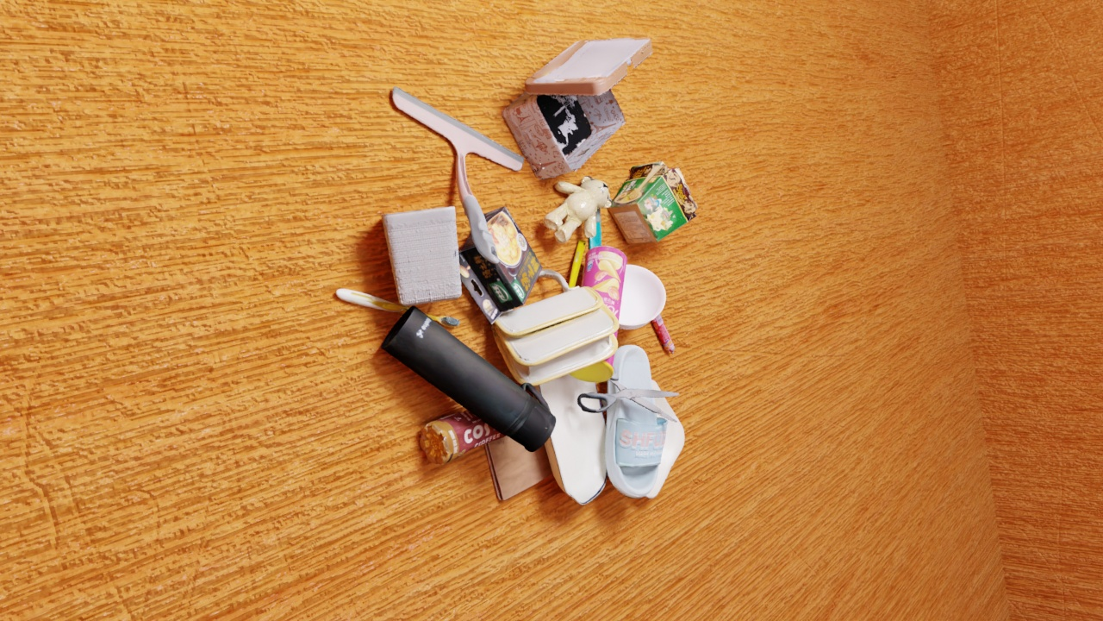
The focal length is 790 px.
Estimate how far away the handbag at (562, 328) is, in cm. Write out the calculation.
Endpoints: (506, 364), (600, 296)
True size ≈ 16.8 cm
Apparent size = √((600 − 506)² + (364 − 296)²) = 116 px
Distance = focal length × true size ÷ apparent size = 790 × 16.8 ÷ 116 = 114.4 cm
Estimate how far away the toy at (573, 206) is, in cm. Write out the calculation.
Endpoints: (605, 183), (557, 241)
True size ≈ 11.8 cm
Apparent size = √((605 − 557)² + (241 − 183)²) = 75 px
Distance = focal length × true size ÷ apparent size = 790 × 11.8 ÷ 75 = 124.3 cm
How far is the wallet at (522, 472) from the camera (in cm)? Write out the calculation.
Endpoints: (504, 436), (519, 493)
True size ≈ 8.7 cm
Apparent size = √((519 − 504)² + (493 − 436)²) = 59 px
Distance = focal length × true size ÷ apparent size = 790 × 8.7 ÷ 59 = 116.5 cm
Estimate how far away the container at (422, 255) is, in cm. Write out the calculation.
Endpoints: (418, 210), (429, 302)
True size ≈ 11.8 cm
Apparent size = √((429 − 418)² + (302 − 210)²) = 93 px
Distance = focal length × true size ÷ apparent size = 790 × 11.8 ÷ 93 = 100.2 cm
